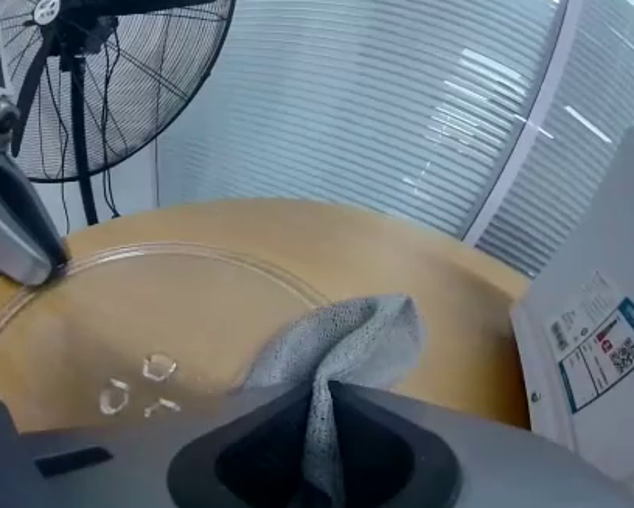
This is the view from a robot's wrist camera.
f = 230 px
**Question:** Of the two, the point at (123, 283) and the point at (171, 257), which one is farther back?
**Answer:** point at (171, 257)

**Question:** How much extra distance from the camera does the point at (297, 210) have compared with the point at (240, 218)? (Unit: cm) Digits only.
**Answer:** 6.2

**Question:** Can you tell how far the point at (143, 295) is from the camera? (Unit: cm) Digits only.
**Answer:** 14.0

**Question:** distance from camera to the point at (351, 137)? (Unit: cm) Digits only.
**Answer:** 54.3

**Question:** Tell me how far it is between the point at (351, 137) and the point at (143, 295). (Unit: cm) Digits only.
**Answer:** 55.0

